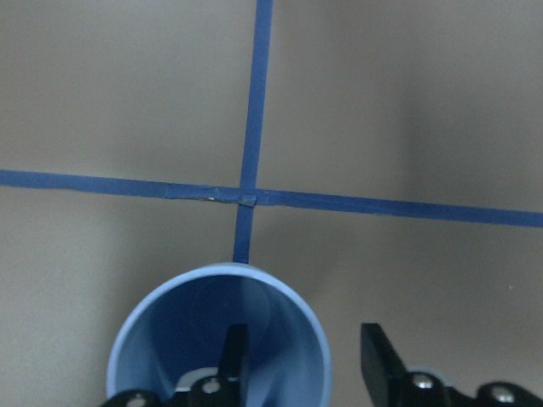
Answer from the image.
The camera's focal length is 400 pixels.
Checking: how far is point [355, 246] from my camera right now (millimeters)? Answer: Its depth is about 251 millimeters.
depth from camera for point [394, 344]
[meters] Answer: Somewhere near 0.250 meters.
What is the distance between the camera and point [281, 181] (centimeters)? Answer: The depth is 25.0 centimeters.
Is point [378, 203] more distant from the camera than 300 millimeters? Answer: no
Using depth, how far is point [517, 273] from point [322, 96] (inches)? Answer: Looks like 6.8 inches.
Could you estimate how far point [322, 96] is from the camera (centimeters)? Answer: Roughly 25.4 centimeters from the viewpoint.
